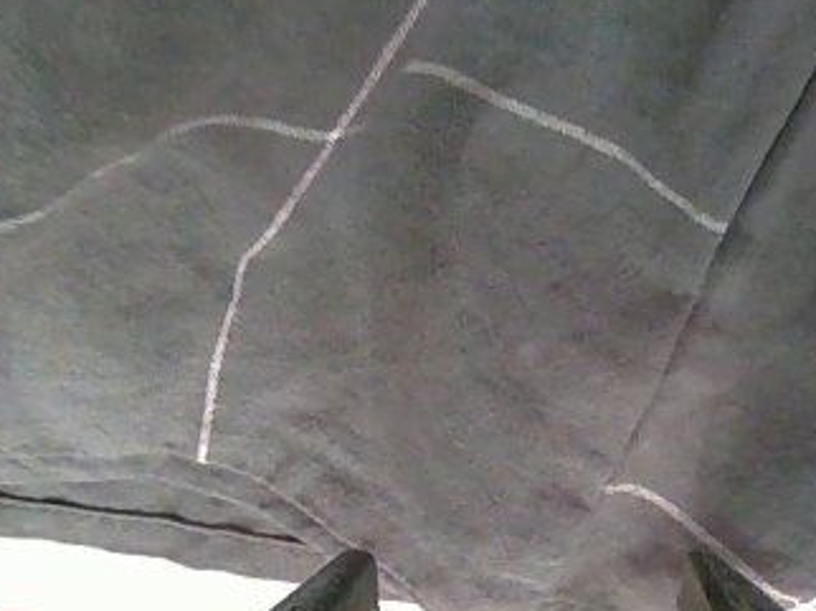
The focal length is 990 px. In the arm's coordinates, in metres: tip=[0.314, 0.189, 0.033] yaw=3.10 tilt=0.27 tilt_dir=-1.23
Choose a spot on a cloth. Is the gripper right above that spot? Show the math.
Cloth: pixel (525, 224)
Where the gripper would land: (528, 544)
Error right in the image ~ -0.001 m
Error up in the image ~ 0.050 m
Image right, in the arm's axes = (cos(yaw), sin(yaw)) = (cos(3.10), sin(3.10)) = (-0.999, 0.042)
Image up, in the arm's axes = (-sin(yaw), cos(yaw)) = (-0.042, -0.999)
Move = error right * image right + error up * image up = -0.001 * (-0.999, 0.042) + 0.050 * (-0.042, -0.999) = (-0.001, -0.050) m
Goal = tip + move = (0.314, 0.189) + (-0.001, -0.050) = (0.313, 0.139) m
Distance to move = sqrt((-0.001)**2 + (-0.050)**2) = 0.050 m
Lined up (within 0.02 m)? 0.050 >= 0.02, so no
